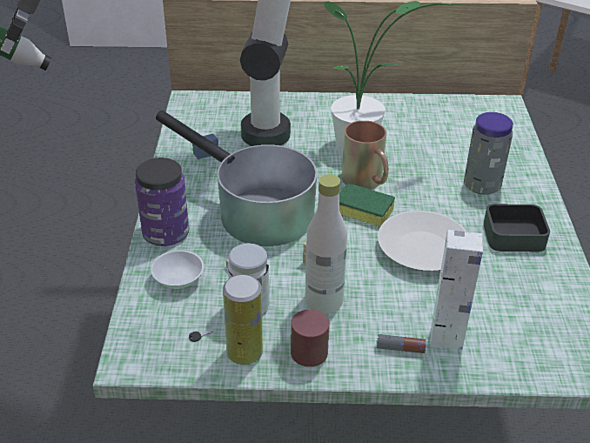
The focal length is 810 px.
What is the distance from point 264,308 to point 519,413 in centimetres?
96.1

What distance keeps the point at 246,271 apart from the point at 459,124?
70.3cm

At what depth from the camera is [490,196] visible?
148.7 cm

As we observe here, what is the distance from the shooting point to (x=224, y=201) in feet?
4.457

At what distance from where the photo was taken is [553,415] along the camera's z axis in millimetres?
1924

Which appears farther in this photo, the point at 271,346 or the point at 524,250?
the point at 524,250

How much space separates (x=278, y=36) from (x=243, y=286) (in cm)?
56.8

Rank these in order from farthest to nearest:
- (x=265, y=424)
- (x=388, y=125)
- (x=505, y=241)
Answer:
(x=265, y=424), (x=388, y=125), (x=505, y=241)

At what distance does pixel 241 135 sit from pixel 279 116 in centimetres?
8.7

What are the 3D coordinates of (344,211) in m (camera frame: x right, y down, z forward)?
(0.087, -0.017, 1.430)

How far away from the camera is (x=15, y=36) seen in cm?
153.8

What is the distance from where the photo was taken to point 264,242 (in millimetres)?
1365

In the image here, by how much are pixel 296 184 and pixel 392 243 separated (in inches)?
8.55

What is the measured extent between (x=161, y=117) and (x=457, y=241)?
63.3 cm

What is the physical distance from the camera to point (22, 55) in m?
1.596

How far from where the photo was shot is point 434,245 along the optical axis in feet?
4.494

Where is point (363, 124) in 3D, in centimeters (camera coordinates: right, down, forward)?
(12.6, -18.0, 149.3)

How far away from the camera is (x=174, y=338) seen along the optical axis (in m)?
1.202

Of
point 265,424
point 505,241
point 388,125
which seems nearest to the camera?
point 505,241

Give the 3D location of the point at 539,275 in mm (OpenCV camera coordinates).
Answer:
(397, 88, 1321)

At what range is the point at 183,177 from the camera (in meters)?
1.326

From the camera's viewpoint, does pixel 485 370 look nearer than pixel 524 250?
Yes
